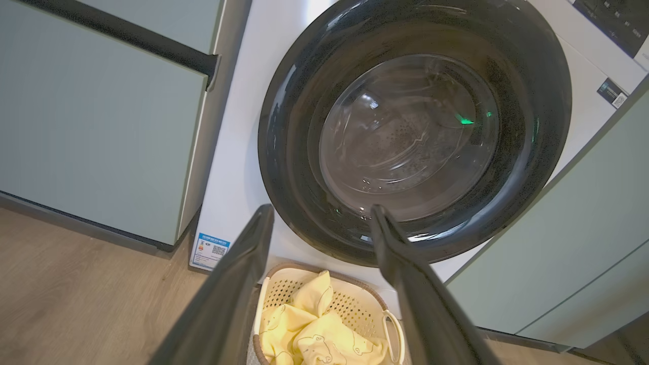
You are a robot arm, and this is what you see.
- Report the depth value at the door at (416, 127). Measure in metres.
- 0.419 metres
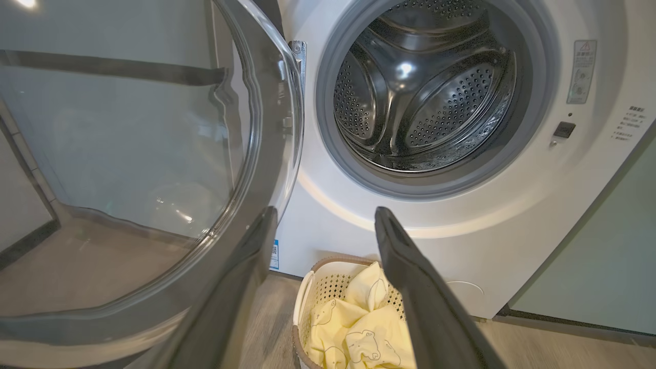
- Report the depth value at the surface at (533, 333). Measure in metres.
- 0.582 metres
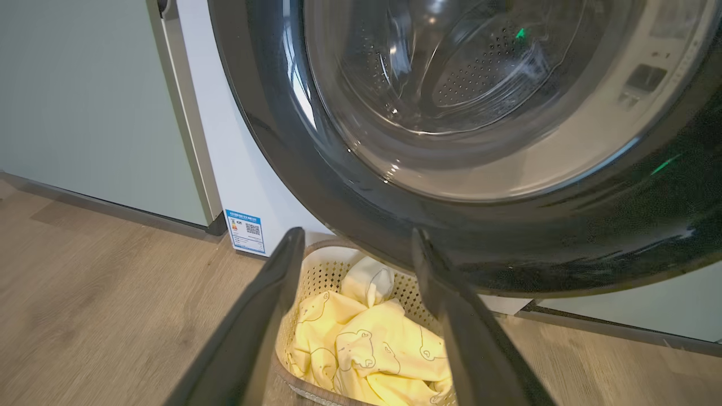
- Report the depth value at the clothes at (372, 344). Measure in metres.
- 0.365 metres
